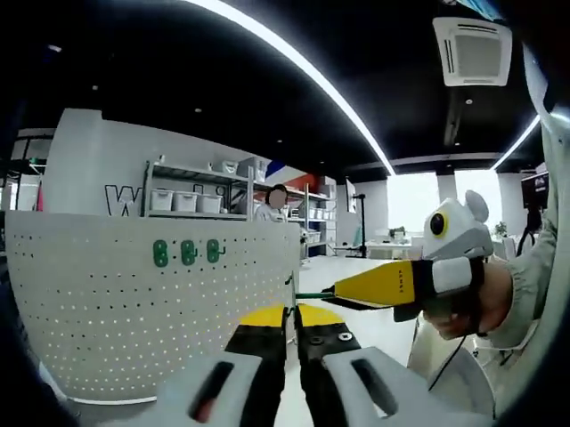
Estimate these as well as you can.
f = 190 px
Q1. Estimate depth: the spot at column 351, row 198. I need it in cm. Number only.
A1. 216

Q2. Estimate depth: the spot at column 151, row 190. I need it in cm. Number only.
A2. 167

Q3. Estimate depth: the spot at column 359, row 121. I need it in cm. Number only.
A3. 237

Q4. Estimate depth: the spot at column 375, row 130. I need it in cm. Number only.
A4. 311

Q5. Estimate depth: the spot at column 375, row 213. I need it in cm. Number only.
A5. 547

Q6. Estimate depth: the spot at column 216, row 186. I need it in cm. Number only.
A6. 306

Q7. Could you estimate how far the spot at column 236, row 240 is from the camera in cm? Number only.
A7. 37

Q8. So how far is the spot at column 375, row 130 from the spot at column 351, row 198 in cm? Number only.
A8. 199

